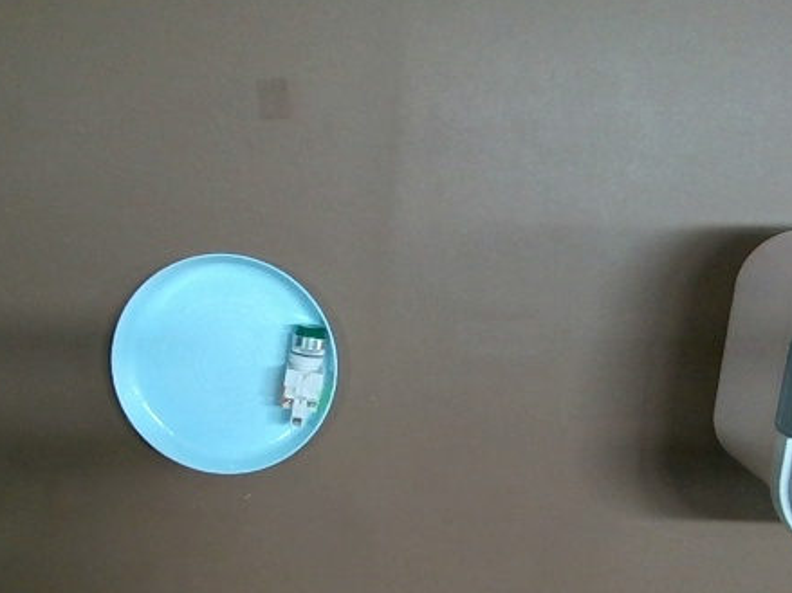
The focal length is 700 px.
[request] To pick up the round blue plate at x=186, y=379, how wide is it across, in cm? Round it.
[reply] 19
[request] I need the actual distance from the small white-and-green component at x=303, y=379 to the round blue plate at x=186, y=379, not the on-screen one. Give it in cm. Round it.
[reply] 10
